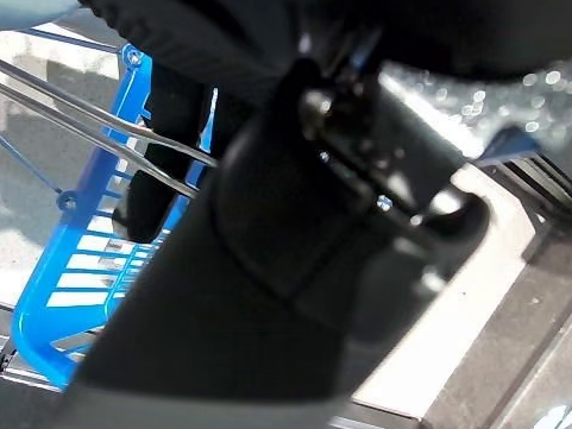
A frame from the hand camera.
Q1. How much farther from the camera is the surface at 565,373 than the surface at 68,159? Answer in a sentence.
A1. The distance from the camera to the surface at 565,373 exceeds that to the surface at 68,159 by 0.158 meters.

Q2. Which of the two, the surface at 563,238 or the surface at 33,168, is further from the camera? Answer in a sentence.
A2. In this photo, of the surface at 563,238 and the surface at 33,168, the more distant one is the surface at 563,238.

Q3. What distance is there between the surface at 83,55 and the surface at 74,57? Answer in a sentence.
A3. The surface at 83,55 and the surface at 74,57 sit about 0.012 meters from each other.

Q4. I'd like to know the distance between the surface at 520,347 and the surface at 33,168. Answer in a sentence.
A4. Measured in 3D, the distance from the surface at 520,347 to the surface at 33,168 is 0.900 meters.

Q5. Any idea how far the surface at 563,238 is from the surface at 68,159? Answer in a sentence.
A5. distance from the surface at 563,238 to the surface at 68,159 is roughly 0.901 meters

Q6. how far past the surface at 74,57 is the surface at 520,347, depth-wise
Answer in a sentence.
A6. The extra depth of the surface at 520,347 over the surface at 74,57 is 0.213 meters.

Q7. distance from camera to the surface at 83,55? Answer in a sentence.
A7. The z-distance from the camera to the surface at 83,55 is 0.483 meters.

